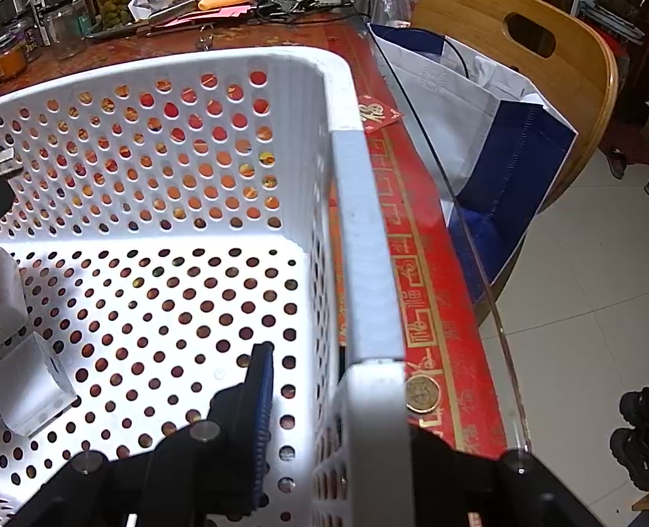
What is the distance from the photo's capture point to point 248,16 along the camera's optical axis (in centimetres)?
50.2

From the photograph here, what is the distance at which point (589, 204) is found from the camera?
1.462m

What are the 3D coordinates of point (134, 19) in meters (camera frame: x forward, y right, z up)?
(0.499, -0.315, 0.416)

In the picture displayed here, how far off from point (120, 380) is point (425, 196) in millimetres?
242

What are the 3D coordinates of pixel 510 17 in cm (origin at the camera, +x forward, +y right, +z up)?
(46.4, 30.0, 38.2)

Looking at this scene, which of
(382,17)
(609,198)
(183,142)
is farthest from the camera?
(609,198)

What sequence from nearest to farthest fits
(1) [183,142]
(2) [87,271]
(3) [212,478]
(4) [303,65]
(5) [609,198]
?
(3) [212,478], (4) [303,65], (1) [183,142], (2) [87,271], (5) [609,198]

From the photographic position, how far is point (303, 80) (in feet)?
0.502

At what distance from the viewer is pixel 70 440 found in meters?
0.155

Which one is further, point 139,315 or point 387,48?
point 387,48

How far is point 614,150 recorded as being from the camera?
5.503ft

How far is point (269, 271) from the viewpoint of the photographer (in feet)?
0.737

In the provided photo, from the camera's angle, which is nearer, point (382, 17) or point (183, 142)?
point (183, 142)

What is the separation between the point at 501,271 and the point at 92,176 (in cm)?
58.6

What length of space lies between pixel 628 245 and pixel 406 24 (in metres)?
1.426

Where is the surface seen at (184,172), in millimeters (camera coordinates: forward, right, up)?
(197, -76, 50)

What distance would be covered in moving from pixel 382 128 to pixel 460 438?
10.41 inches

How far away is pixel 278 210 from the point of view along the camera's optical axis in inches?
8.65

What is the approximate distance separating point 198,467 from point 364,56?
0.482 metres

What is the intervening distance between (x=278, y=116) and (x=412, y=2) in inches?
28.27

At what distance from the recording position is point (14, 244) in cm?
22.6

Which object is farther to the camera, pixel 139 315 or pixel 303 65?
pixel 139 315

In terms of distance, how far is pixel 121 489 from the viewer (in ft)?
0.219
